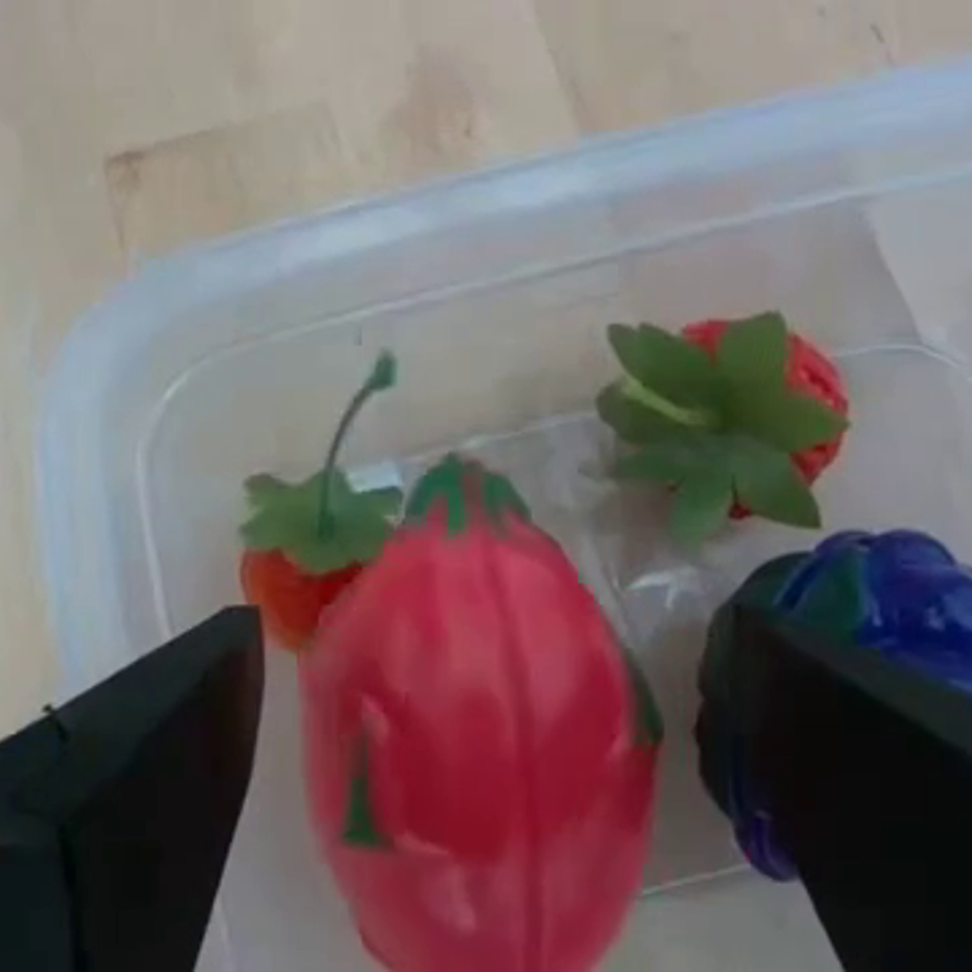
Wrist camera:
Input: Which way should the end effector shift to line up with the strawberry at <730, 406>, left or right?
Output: Right
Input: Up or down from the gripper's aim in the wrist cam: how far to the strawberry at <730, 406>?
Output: Up by 0.9 inches
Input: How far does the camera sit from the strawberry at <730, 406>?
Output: About 4.9 inches
